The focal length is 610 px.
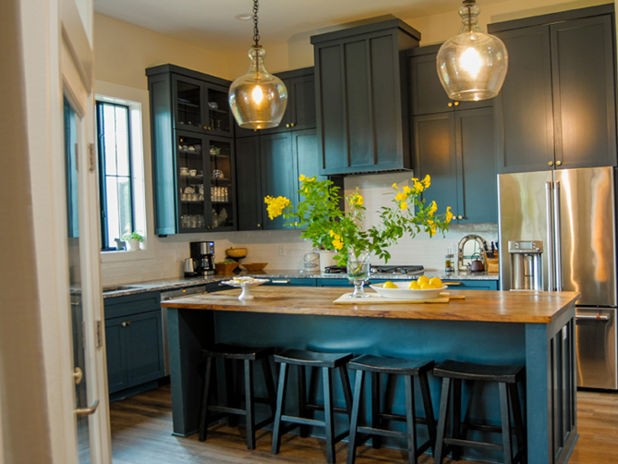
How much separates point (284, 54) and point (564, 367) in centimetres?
457

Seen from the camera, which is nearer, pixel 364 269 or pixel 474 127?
pixel 364 269

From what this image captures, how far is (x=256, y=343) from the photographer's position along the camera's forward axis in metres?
4.02

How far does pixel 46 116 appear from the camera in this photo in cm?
92

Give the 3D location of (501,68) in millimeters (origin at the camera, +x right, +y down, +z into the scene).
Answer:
(885, -751, 2765)

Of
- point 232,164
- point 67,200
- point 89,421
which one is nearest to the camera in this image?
point 67,200

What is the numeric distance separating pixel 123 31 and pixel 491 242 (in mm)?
3905

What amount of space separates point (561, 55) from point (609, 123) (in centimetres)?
66

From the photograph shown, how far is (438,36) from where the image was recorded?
571 centimetres

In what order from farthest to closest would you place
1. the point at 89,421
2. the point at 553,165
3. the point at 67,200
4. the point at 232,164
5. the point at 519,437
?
1. the point at 232,164
2. the point at 553,165
3. the point at 519,437
4. the point at 89,421
5. the point at 67,200

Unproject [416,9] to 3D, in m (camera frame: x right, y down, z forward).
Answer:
(0.99, -2.05, 5.56)

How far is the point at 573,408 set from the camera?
11.5ft

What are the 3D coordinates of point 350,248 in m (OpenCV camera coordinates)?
(0.24, 0.09, 3.46)

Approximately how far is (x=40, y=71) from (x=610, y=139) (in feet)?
15.1

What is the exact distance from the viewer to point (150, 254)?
5792mm

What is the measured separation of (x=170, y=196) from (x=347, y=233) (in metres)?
2.79

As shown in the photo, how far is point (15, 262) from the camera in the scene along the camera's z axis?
807 mm

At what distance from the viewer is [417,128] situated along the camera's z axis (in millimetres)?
5540

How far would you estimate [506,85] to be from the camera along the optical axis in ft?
16.3

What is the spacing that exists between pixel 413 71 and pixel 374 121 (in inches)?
22.7

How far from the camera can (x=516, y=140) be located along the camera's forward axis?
492 centimetres

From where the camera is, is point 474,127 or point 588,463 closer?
point 588,463

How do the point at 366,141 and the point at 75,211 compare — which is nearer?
the point at 75,211
